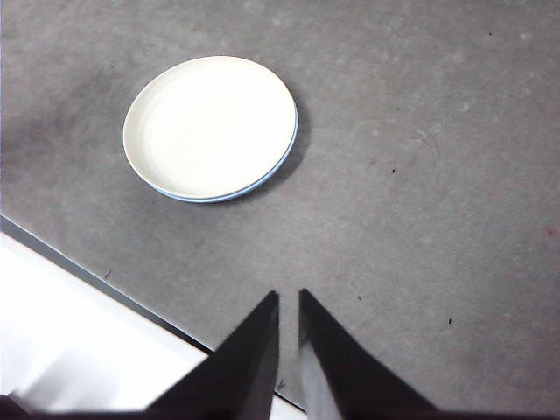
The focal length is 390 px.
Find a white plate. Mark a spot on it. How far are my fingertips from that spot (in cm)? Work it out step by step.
Where the fingertips would meet: at (290, 303), depth: about 12.3 cm
White plate: at (208, 131), depth: about 48.5 cm
Forward = object depth - fingertip depth = 48.5 - 12.3 = 36.2 cm
Right of the fingertips: about -9.7 cm
Down from the fingertips: about -12.4 cm
Distance = sqrt(forward^2 + right^2 + down^2) = sqrt(36.2^2 + (-9.7)^2 + (-12.4)^2) = 39.5 cm
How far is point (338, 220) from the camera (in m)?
0.417
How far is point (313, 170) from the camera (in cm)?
45.0
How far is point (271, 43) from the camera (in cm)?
55.6
